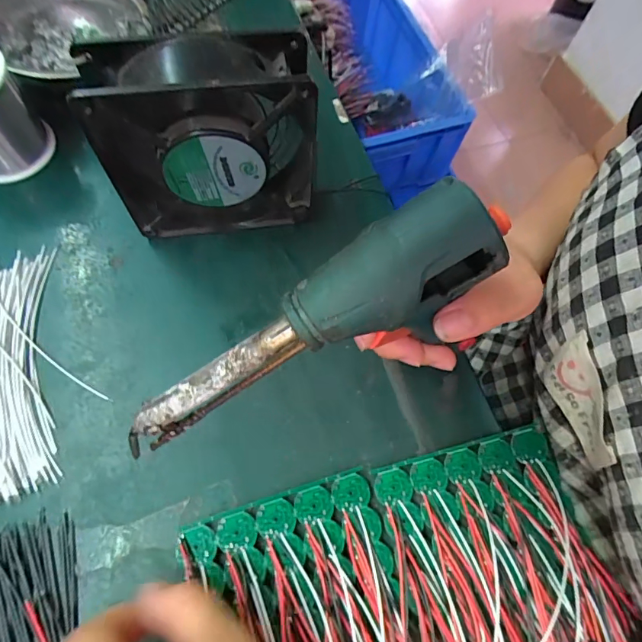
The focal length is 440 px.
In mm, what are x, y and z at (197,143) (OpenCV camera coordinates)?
(-66, -95, 238)

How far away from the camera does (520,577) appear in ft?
0.761

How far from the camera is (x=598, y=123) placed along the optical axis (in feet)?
4.837

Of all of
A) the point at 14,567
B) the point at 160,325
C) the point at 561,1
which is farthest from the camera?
the point at 561,1

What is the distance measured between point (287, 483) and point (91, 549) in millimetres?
108

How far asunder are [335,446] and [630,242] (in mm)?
184

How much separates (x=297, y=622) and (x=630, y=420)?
181mm

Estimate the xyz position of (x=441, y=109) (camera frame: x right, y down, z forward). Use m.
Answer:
(0.229, -0.404, 0.844)

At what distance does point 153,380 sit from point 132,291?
0.214ft

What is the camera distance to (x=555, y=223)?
0.974 ft

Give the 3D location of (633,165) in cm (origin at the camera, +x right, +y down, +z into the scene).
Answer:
(15.2, -7.5, 21.4)

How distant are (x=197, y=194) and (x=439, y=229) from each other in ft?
0.556

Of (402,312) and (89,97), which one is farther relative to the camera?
(89,97)

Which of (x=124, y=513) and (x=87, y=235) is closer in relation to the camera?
(x=124, y=513)

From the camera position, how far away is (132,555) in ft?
0.773

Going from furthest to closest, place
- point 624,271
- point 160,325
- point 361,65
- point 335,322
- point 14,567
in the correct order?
point 361,65
point 160,325
point 14,567
point 624,271
point 335,322

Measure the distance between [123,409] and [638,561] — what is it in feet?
0.862

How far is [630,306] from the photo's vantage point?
0.189 meters

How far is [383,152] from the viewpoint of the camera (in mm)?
798

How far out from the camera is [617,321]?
7.56 inches

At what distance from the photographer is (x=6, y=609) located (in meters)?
0.218

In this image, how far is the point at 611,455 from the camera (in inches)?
7.27

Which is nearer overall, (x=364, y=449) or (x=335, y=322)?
(x=335, y=322)
